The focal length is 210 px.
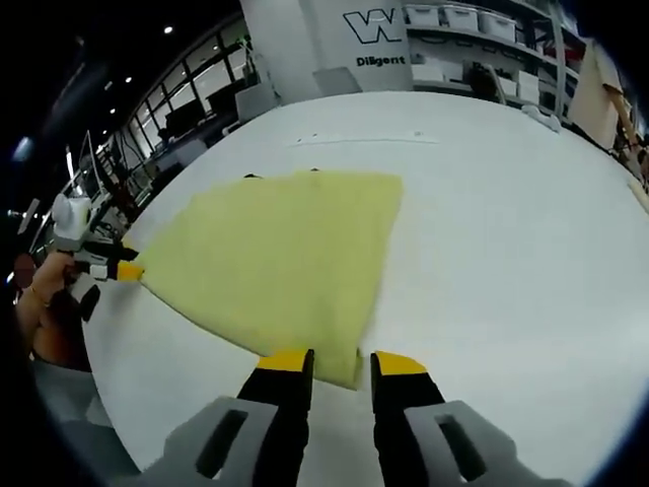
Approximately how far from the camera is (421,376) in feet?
0.25

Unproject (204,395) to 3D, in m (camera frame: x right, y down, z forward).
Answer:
(-0.101, 0.107, 0.113)

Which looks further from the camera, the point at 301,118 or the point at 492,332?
the point at 301,118

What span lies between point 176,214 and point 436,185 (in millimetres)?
426

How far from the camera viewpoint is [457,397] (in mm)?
89

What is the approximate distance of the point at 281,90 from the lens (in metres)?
1.83

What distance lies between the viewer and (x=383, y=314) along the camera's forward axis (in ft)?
0.45

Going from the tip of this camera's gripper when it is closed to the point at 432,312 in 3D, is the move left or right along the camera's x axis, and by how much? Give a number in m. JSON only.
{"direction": "right", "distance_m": 0.052}

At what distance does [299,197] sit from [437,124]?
341mm

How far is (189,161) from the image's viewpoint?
172.3 cm

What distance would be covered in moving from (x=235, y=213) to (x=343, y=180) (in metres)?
0.14

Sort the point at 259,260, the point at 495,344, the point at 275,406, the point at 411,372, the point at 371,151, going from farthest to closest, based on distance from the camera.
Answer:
the point at 371,151, the point at 259,260, the point at 495,344, the point at 411,372, the point at 275,406

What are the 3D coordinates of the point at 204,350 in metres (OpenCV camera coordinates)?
(-0.109, 0.079, 0.139)

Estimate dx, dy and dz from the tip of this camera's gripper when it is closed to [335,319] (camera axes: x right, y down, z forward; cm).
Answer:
(-1.2, -1.3, 0.7)

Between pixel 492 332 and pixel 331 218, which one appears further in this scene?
pixel 331 218

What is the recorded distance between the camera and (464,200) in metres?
0.19

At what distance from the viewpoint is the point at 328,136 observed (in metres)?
0.37

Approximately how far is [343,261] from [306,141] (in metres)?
0.32

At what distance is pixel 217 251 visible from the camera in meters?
0.21

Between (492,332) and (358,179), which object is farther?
(358,179)

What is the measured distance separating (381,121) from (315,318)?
430 millimetres

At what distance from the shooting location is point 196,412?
0.339 feet

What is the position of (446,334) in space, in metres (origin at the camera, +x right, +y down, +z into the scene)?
(0.069, 0.050, 0.116)

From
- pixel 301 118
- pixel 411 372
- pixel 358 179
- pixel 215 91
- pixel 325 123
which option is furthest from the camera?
pixel 215 91

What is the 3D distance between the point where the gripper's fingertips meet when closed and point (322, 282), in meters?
0.05

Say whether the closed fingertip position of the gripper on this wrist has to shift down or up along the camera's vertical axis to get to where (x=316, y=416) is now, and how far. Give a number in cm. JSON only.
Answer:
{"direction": "down", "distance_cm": 4.0}

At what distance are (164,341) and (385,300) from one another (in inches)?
8.38
